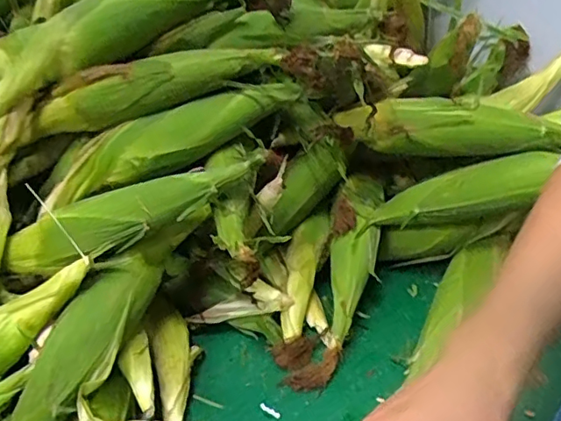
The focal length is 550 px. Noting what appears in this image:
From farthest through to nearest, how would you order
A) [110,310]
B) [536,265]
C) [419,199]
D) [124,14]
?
[419,199] → [124,14] → [110,310] → [536,265]

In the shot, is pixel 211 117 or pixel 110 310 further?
pixel 211 117

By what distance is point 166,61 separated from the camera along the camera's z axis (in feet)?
1.97

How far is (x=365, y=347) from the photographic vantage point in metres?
0.69

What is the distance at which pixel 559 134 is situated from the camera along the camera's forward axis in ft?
2.04

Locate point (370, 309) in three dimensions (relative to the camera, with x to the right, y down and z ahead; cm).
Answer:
(12.1, 13.3, 73.8)

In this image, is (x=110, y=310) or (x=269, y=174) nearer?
(x=110, y=310)

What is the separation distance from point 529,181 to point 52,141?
1.953ft

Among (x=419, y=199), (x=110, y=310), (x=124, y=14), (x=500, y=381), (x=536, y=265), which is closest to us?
(x=500, y=381)

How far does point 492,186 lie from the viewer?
638 mm

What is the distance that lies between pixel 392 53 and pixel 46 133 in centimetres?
44.8

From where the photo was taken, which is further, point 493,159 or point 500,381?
point 493,159

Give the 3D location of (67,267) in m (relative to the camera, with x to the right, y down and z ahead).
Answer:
(-0.217, 0.058, 0.545)

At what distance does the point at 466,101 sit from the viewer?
0.64 metres

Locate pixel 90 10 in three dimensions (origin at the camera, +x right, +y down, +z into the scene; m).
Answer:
(-0.211, -0.223, 0.599)

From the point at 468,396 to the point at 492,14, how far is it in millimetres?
555

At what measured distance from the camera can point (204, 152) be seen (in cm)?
63.3

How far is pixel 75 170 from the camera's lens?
0.62m

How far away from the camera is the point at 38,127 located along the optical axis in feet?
2.18

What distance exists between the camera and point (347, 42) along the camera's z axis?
56.0 centimetres

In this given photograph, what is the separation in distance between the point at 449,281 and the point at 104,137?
445 millimetres

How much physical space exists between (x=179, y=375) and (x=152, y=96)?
0.32 m
